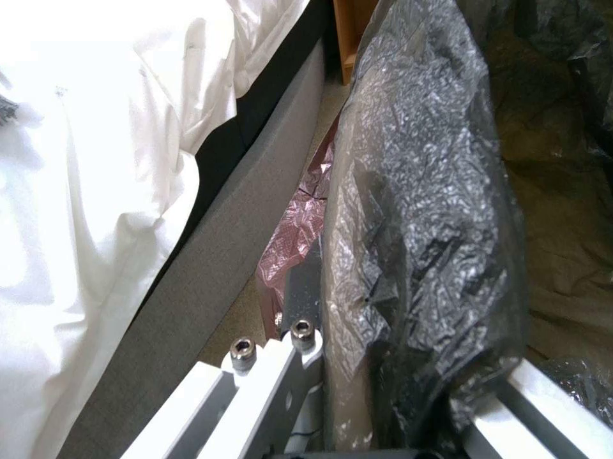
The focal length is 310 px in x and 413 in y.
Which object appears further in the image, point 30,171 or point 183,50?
point 183,50

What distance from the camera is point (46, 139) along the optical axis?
0.29 meters

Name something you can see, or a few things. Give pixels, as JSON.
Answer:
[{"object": "bag liner", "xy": [421, 242]}]

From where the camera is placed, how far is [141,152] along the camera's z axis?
0.34 meters

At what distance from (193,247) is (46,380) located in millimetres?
297

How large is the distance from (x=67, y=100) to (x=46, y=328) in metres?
0.17

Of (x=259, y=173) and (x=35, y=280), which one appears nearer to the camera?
(x=35, y=280)

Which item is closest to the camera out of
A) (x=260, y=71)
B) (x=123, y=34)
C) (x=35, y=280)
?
(x=35, y=280)

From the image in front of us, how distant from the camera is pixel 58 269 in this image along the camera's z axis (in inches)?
11.54

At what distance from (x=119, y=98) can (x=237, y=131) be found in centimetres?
36.4

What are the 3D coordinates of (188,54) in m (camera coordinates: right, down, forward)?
(-0.159, -0.180, 0.418)

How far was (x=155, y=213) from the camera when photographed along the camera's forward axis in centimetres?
35.1

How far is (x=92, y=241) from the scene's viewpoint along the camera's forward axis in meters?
0.31

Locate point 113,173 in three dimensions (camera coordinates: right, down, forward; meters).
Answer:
(-0.200, -0.046, 0.322)

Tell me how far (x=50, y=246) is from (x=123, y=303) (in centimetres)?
8.7

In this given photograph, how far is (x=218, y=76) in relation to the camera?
446mm

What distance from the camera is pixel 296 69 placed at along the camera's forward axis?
94.8cm

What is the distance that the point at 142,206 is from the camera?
33.9cm
